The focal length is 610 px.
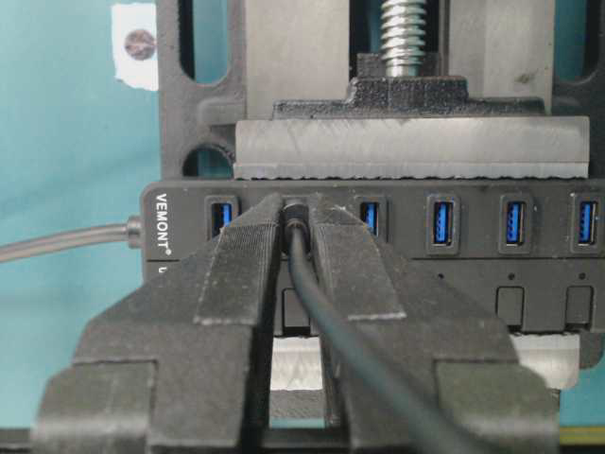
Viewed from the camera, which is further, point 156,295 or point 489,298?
point 489,298

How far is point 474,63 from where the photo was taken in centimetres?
19.2

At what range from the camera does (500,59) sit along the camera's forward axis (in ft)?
0.629

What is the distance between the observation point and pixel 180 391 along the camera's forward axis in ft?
0.261

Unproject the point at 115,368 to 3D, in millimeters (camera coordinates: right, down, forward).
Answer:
(-25, 18, 83)

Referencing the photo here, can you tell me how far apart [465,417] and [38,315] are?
7.76 inches

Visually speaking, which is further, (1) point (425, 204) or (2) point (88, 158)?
(2) point (88, 158)

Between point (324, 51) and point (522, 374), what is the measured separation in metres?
0.135

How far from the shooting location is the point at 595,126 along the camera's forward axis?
0.211 meters

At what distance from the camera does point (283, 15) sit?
0.622 ft

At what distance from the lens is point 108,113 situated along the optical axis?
0.221 m

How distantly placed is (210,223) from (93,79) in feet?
0.282

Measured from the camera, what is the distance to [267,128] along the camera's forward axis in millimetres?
171

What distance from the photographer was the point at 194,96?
0.690 ft

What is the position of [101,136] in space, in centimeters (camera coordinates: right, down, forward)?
(-7.1, -3.5, 22.2)

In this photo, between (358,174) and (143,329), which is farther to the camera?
(358,174)

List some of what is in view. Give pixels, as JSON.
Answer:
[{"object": "USB", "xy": [298, 216]}]

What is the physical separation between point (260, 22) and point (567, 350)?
0.135m
